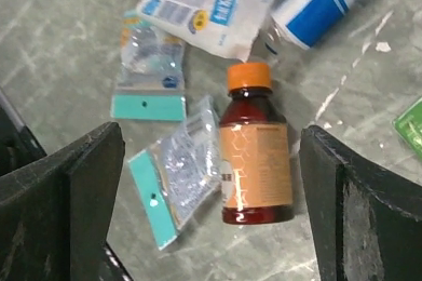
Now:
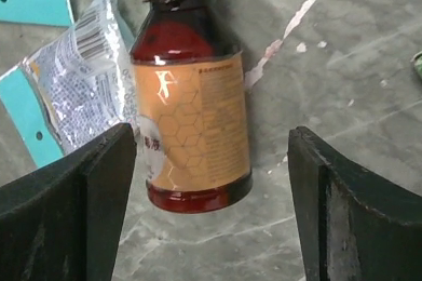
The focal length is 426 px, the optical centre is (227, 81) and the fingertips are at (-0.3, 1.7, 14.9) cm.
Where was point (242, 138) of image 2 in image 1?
[285, 179]
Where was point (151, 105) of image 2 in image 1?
[228, 151]
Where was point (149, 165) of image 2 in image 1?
[224, 194]
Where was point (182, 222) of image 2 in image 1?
[248, 263]
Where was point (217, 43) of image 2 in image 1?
[270, 116]
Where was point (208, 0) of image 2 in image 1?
[267, 94]
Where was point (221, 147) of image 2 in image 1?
[269, 179]
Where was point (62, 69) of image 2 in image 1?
[175, 144]
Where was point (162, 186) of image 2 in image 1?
[231, 205]
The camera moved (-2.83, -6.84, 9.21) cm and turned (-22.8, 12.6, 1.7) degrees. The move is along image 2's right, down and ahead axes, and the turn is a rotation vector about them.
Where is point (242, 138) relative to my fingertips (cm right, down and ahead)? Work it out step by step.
Match in image 1: (285, 179)
Lens distortion: small
With the camera's turn undone = (285, 179) rotated by (22.8, -12.6, -1.7) degrees = (190, 6)
Shift in y = 6 − 138 = -132 px
Pixels from centre = 6 − 81 = -75 px
Depth = (focal length × move down − pixels from centre × move ahead) ÷ shift = (426 × (-6.84) − (-75) × 9.21) ÷ (-132) = (-2913.84 − (-690.75)) ÷ (-132) = -2223.09 ÷ (-132) = 16.8 cm
Right of the camera = (x − centre x) × depth ÷ focal length = (242 − 227) × 16.8 ÷ 426 = 0.6 cm
Down from the camera = (y − centre y) × depth ÷ focal length = (138 − 81) × 16.8 ÷ 426 = 2.2 cm
From the fingertips = (right, down, depth) − fingertips = (0.6, 2.2, 16.8) − (-0.3, 1.7, 14.9) = (0.9, 0.5, 1.9) cm
Between the fingers? maybe
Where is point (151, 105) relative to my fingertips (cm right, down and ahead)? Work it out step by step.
Match in image 1: (228, 151)
Lens distortion: small
With the camera's turn undone = (228, 151) rotated by (22.8, -12.6, -1.7) degrees = (130, -21)
Shift in y = -21 − 105 = -126 px
Pixels from centre = -21 − 81 = -102 px
Depth = (focal length × move down − pixels from centre × move ahead) ÷ shift = (426 × (-6.84) − (-102) × 9.21) ÷ (-126) = (-2913.84 − (-939.42)) ÷ (-126) = -1974.42 ÷ (-126) = 15.7 cm
Right of the camera = (x − centre x) × depth ÷ focal length = (151 − 227) × 15.7 ÷ 426 = -2.8 cm
Down from the camera = (y − centre y) × depth ÷ focal length = (105 − 81) × 15.7 ÷ 426 = 0.9 cm
From the fingertips = (right, down, depth) − fingertips = (-2.8, 0.9, 15.7) − (-0.3, 1.7, 14.9) = (-2.5, -0.8, 0.8) cm
Between the fingers? maybe
